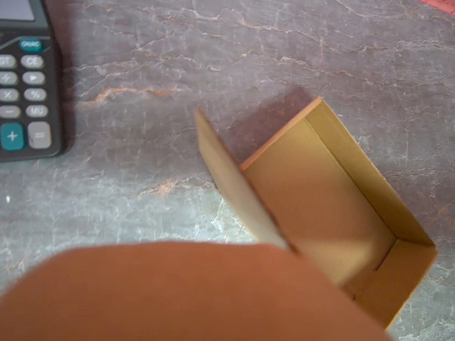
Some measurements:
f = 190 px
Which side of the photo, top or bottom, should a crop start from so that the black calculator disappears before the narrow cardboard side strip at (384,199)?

top

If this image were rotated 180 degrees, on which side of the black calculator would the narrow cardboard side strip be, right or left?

left

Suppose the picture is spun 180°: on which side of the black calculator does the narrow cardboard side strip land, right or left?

left

